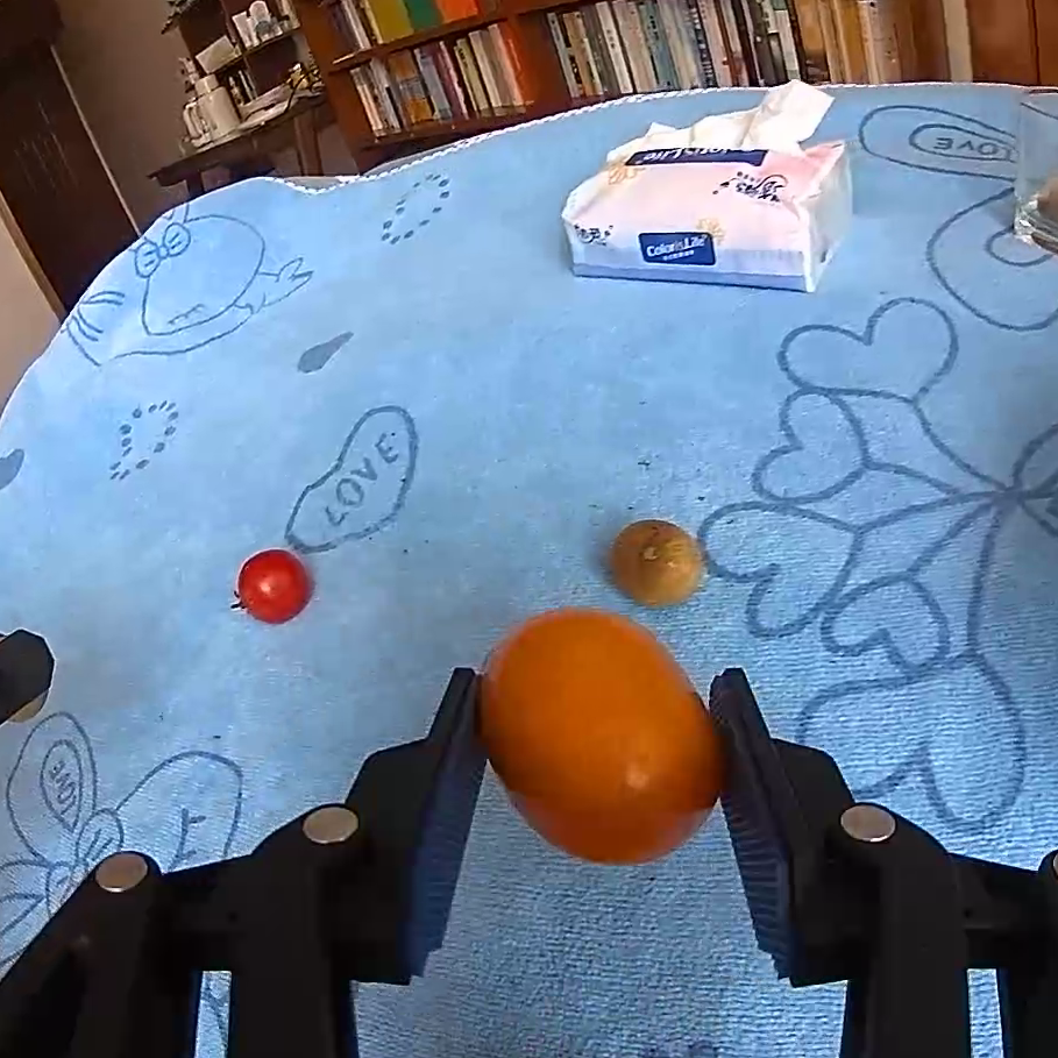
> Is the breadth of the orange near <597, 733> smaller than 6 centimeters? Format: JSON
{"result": true}
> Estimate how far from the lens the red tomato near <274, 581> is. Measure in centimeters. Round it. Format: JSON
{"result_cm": 24}
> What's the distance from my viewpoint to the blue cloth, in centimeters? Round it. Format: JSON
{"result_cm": 34}
